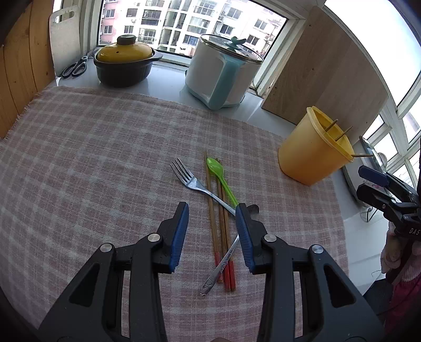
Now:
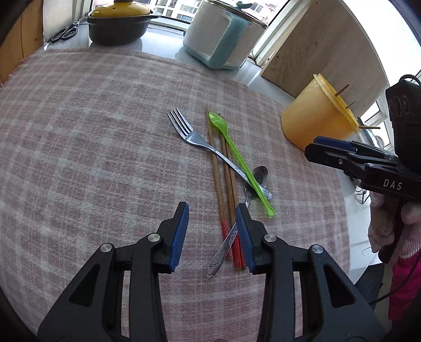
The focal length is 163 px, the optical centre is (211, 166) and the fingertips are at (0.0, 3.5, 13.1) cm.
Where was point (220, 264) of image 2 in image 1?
[212, 285]
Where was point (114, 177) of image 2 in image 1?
[129, 217]
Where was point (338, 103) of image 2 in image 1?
[328, 137]
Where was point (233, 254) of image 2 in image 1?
[223, 278]
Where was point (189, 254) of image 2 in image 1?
[187, 277]
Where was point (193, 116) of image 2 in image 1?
[193, 162]
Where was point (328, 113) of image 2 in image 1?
[319, 147]
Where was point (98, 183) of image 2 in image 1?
[116, 221]
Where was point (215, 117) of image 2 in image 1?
[212, 162]
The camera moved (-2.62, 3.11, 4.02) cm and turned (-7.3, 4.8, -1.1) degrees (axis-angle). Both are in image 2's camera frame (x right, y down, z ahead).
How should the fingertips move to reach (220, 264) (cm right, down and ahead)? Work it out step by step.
In image 1: (212, 285)
Lens distortion: large, but it mostly cancels out here
Without the rotation = (212, 285) rotated by (7.3, -4.8, 1.1) degrees = (197, 256)
Disparity in x = 197 - 220 = -23 px
Pixels from centre = 197 - 211 = -14 px
Depth = (focal length · move right - pixels from centre · move ahead) / disparity = (163 · (-2.62) - (-14) · 4.02) / (-23) = (-427.06 - (-56.28)) / (-23) = -370.78 / (-23) = 16.1 cm
Right of the camera ≈ 1.0 cm
Down from the camera ≈ 11.3 cm
From the fingertips = (right, down, depth) - fingertips = (1.0, 11.3, 16.1) - (0.0, 3.5, 13.1) = (1.0, 7.8, 3.0) cm
Would the fingertips close on that exact spot? no
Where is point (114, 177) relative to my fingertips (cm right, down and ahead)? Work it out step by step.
In image 1: (129, 217)
Lens distortion: too large to triangulate
Depth ≈ 14.7 cm
Right of the camera ≈ -10.1 cm
Down from the camera ≈ 1.2 cm
From the fingertips = (right, down, depth) - fingertips = (-10.1, 1.2, 14.7) - (0.0, 3.5, 13.1) = (-10.1, -2.3, 1.6) cm
Would the fingertips close on that exact spot? no
